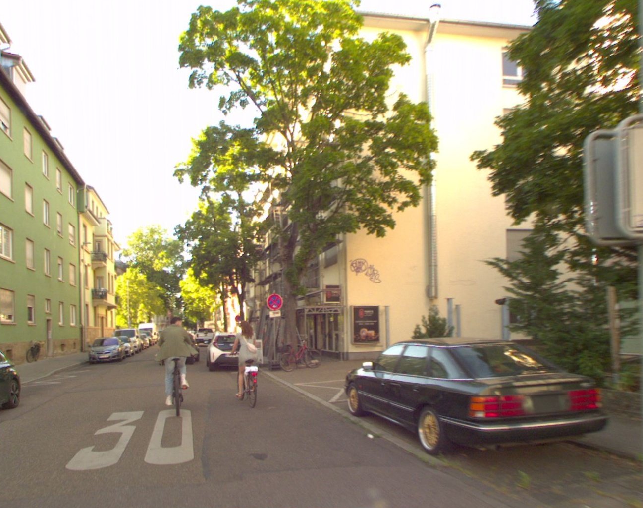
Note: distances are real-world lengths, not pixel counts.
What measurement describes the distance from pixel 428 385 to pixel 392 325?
15.1 m

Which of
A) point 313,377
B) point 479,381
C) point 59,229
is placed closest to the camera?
point 479,381

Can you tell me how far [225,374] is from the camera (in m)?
16.0

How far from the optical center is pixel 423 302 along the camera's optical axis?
21.5m

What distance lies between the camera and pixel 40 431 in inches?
268

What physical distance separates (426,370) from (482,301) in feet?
55.7

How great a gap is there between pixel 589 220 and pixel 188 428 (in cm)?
580

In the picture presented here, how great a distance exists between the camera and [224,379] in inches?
574

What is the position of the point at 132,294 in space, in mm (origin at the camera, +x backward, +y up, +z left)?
(-70246, -6003, 28904)

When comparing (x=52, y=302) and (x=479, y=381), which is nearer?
(x=479, y=381)

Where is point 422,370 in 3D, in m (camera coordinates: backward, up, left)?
(-6.26, -1.51, -1.29)

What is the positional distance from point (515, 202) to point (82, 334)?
3442 cm

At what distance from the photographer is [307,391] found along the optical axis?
459 inches

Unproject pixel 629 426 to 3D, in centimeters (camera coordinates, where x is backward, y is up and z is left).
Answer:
(-695, -241, -426)

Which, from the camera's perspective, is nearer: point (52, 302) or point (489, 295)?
point (489, 295)

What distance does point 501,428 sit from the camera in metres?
5.12

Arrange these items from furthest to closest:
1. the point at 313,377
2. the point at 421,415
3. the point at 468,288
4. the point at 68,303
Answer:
1. the point at 68,303
2. the point at 468,288
3. the point at 313,377
4. the point at 421,415

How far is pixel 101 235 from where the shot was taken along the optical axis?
43.3 meters

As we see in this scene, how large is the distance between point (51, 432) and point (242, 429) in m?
3.00

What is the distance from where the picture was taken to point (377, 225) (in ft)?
65.0

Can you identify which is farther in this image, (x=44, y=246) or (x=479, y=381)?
(x=44, y=246)

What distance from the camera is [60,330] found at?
97.3ft

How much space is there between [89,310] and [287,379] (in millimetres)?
30920
